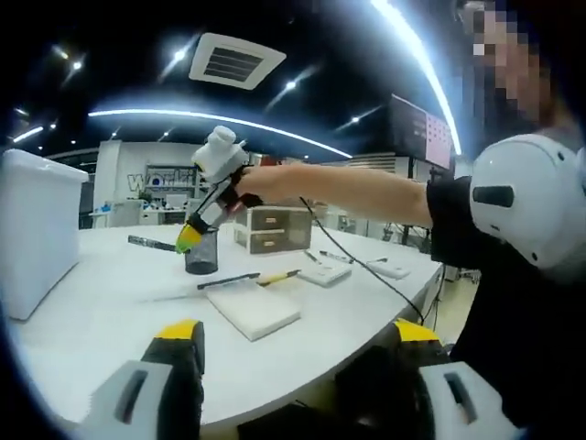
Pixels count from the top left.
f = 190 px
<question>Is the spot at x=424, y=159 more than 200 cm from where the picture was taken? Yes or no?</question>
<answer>no</answer>
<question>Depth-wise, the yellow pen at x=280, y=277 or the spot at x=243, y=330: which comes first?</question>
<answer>the spot at x=243, y=330</answer>
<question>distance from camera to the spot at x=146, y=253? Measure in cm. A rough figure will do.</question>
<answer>46 cm</answer>
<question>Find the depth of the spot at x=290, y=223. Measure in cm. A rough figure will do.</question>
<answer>61 cm</answer>
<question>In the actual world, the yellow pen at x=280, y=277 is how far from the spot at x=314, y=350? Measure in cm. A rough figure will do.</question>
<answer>22 cm</answer>
